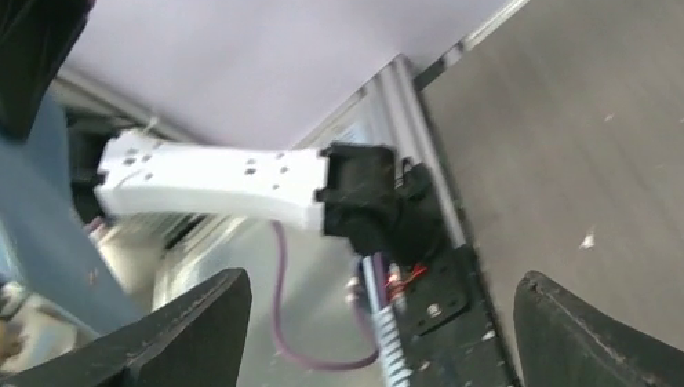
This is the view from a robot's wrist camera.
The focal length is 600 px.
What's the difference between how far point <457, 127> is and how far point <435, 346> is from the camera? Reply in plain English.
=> In this image, point <457, 127> is behind point <435, 346> by roughly 12.2 cm.
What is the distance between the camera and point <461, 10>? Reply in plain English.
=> Looking through the camera, point <461, 10> is about 78.4 cm away.
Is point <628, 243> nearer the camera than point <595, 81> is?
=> yep
